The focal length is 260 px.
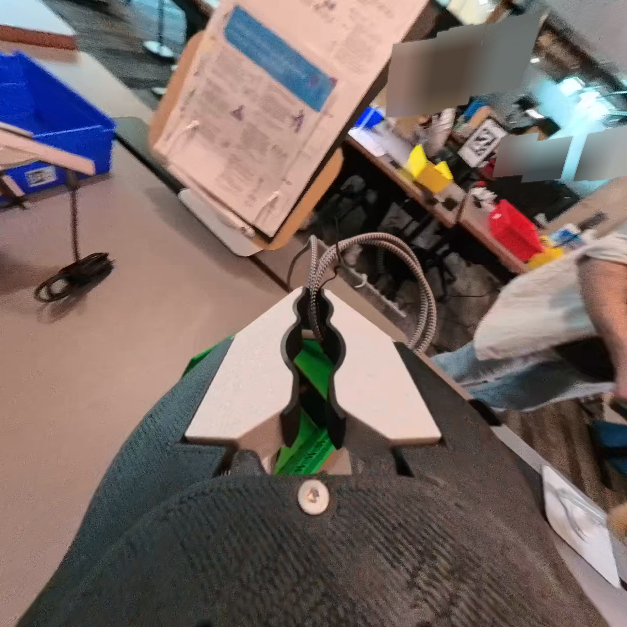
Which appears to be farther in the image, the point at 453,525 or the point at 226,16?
the point at 226,16

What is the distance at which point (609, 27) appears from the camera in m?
4.33

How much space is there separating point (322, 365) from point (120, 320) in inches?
14.38

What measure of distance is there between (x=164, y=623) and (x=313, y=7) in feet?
2.15

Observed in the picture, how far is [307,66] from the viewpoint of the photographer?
434mm

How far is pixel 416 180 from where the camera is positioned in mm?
1581

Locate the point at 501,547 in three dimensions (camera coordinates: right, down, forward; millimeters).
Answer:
(31, 39, 44)

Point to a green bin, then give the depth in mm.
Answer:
[313,366], 539 mm

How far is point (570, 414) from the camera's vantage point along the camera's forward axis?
2.44m

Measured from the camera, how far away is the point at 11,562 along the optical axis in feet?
0.84

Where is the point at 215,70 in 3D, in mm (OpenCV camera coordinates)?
(-171, -423, 458)

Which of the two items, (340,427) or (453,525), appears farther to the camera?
(340,427)

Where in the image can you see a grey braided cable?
(412, 268)

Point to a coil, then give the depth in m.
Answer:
[76, 275], 0.393 m

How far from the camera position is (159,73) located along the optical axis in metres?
2.29

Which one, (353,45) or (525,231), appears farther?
(525,231)

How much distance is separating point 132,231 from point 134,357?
26.5 centimetres

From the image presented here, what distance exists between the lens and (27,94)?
1.704 ft

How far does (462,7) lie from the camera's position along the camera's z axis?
14.717ft

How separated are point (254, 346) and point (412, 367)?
2.08 inches
